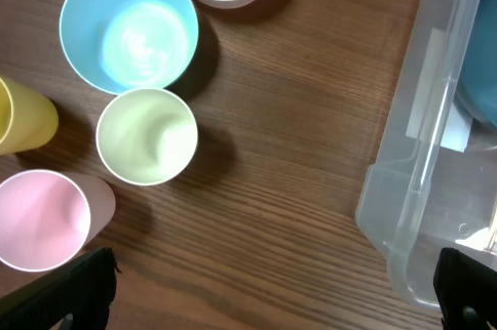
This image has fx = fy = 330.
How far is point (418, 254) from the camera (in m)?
0.360
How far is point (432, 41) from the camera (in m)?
0.351
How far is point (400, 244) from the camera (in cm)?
22.3
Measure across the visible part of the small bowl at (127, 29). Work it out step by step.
Real size ≈ 12.0 cm
Edges: (59, 36), (196, 18)
Size in pixels = √((196 − 59)² + (36 − 18)²) = 138 px
